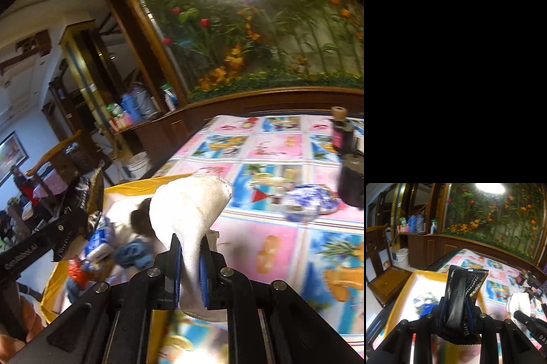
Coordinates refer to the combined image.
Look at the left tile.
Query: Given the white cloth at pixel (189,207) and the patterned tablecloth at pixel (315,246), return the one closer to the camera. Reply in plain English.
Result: Between the white cloth at pixel (189,207) and the patterned tablecloth at pixel (315,246), the one more in the foreground is the white cloth.
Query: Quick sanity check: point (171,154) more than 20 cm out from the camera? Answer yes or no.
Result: Yes.
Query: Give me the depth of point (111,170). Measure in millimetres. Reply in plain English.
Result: The depth of point (111,170) is 3213 mm.
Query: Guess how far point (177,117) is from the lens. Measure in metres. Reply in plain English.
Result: In this image, the depth of point (177,117) is roughly 1.494 m.
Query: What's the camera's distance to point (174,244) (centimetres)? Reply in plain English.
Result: Point (174,244) sits 9.7 cm from the camera.
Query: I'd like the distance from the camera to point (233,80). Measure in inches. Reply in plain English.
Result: The camera is separated from point (233,80) by 43.8 in.
